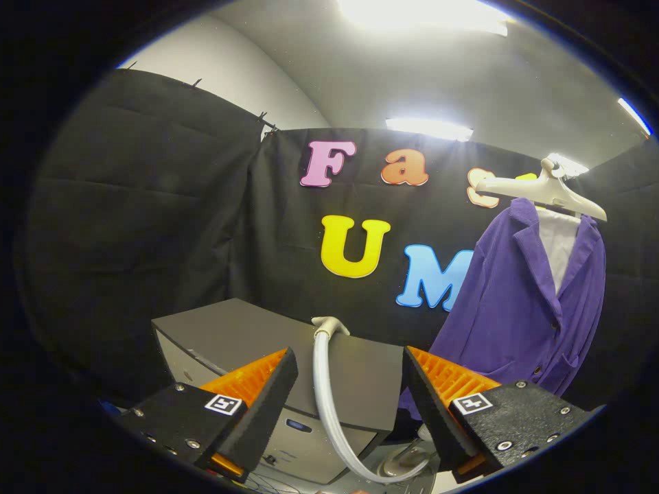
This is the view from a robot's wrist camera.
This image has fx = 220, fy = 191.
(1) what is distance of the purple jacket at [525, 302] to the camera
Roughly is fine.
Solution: 28 cm
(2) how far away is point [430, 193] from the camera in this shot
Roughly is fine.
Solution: 93 cm
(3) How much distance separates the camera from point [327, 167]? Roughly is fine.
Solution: 105 cm
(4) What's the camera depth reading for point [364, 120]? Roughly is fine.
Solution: 266 cm
